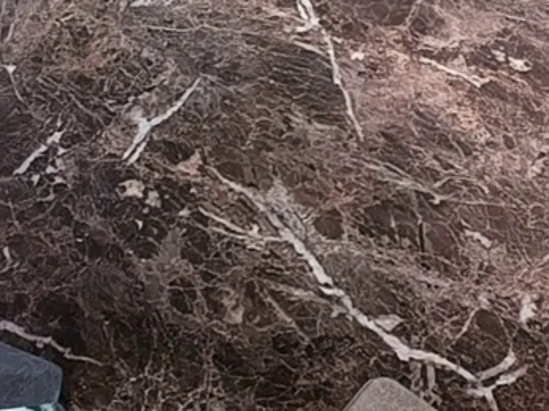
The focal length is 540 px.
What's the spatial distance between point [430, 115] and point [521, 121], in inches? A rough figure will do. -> 2
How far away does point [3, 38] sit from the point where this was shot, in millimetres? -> 357
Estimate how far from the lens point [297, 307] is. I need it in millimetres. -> 266
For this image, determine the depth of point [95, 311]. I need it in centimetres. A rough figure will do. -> 27
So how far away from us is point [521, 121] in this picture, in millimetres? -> 308
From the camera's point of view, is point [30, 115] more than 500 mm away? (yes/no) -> no
